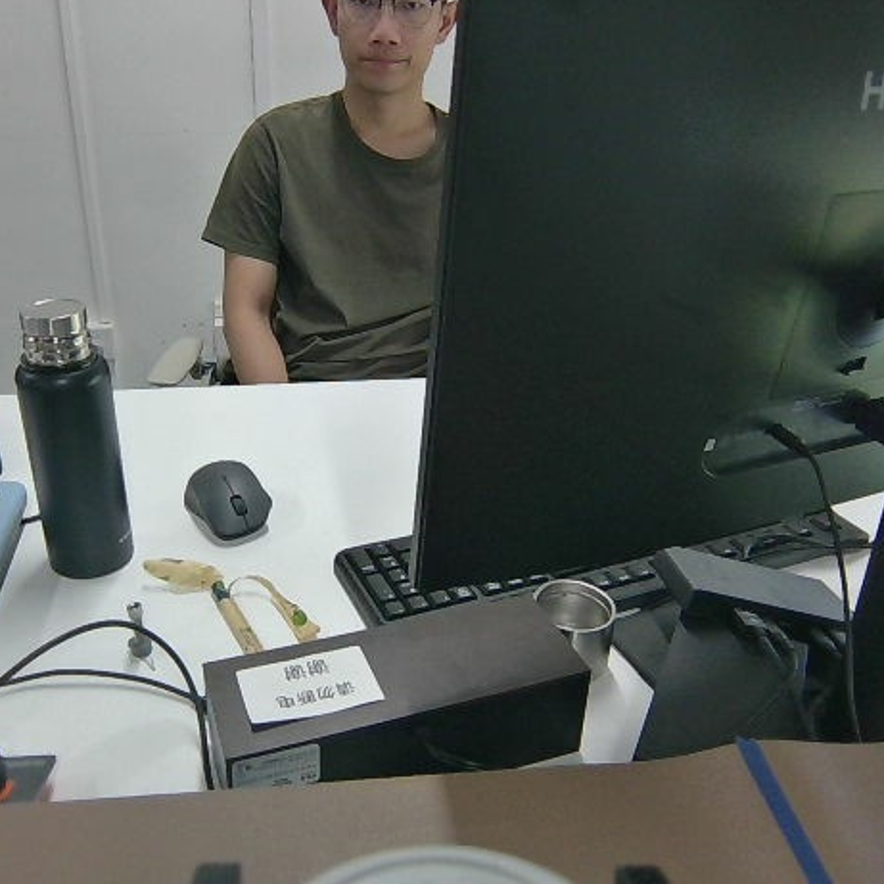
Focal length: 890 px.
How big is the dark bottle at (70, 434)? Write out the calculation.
Real size ≈ 22.9 cm
Edge pixels: (52, 300), (89, 576)
Apparent size = √((89 - 52)² + (576 - 300)²) = 278 px
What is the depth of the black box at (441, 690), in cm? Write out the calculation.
Real size ≈ 22.9 cm
Edge pixels: (209, 719), (588, 672)
Apparent size = √((588 - 209)² + (719 - 672)²) = 382 px
Distance from the camera = focal length · real size / apparent size = 890 · 22.9 / 382 = 53.4 cm
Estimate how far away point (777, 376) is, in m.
0.505
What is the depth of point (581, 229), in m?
0.415
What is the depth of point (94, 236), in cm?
218.7
